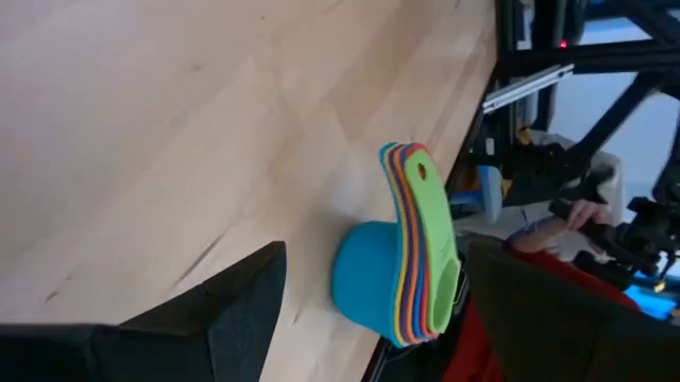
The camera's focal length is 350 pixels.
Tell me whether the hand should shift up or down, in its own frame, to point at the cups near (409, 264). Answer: Down
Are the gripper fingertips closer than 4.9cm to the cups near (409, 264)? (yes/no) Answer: No
